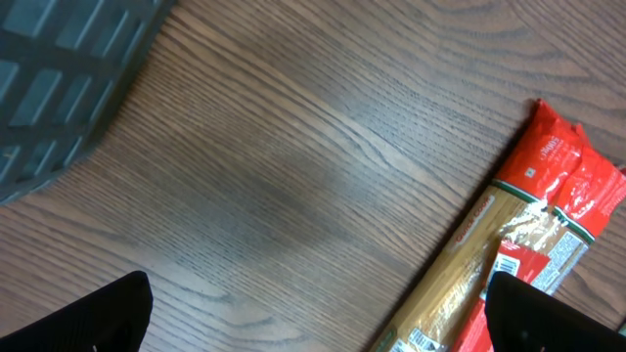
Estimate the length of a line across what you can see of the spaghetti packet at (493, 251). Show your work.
Real size ≈ 7.8 cm
Edge pixels: (458, 227), (554, 292)
Apparent size = √((554 - 458)² + (292 - 227)²) = 116 px
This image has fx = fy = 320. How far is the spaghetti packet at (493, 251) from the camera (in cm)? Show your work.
Distance from the camera = focal length · real size / apparent size = 320 · 7.8 / 116 = 21.5 cm
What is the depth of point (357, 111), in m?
0.229
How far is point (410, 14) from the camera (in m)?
0.221
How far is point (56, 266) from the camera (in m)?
0.237
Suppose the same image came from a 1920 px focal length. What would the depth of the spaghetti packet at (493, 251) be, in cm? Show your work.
Distance from the camera = focal length · real size / apparent size = 1920 · 7.8 / 116 = 129.1 cm
